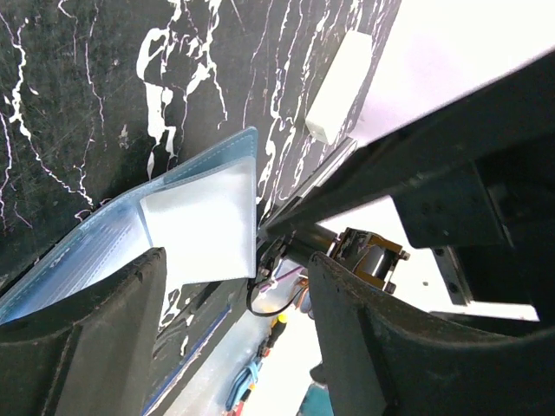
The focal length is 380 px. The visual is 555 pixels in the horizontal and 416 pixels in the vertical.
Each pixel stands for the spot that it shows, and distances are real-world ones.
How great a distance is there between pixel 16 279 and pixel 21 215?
2.7 centimetres

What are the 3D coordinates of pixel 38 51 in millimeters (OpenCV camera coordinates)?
(-69, -45, 102)

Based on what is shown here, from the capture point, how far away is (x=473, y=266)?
0.639 feet

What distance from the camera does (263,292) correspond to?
1.818 ft

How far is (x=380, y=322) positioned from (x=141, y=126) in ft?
0.415

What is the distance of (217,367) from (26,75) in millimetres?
489

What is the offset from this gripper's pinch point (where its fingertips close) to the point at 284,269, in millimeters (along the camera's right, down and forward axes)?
(26, 78, 449)

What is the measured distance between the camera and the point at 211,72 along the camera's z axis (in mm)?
188

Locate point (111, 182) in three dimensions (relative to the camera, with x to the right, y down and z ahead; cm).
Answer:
(-7.1, -1.1, 15.4)

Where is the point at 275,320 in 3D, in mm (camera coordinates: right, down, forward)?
(-6, 248, 830)

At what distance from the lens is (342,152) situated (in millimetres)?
695

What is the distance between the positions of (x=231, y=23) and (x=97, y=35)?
0.087 metres

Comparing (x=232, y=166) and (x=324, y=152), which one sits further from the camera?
(x=324, y=152)

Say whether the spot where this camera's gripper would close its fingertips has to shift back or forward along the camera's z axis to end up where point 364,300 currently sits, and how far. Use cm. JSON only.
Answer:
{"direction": "back", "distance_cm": 5.5}

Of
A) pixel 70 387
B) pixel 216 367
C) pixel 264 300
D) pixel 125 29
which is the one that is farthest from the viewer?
pixel 264 300

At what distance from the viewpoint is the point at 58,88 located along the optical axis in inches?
4.43

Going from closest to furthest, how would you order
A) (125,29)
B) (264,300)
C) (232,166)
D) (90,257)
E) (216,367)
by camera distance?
(125,29) < (90,257) < (232,166) < (216,367) < (264,300)

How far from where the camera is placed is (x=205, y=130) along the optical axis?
0.209 meters

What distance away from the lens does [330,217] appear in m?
0.154

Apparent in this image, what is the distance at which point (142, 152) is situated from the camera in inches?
6.53

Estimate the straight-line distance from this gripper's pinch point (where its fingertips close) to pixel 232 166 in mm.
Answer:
51

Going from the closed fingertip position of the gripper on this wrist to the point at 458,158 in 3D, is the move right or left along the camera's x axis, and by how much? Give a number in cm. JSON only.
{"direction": "right", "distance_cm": 7.9}

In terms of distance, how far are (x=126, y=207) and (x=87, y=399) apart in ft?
0.351

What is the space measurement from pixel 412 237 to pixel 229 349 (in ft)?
1.350

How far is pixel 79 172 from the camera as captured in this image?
0.135 metres

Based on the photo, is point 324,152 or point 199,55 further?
point 324,152

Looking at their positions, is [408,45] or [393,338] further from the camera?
[408,45]
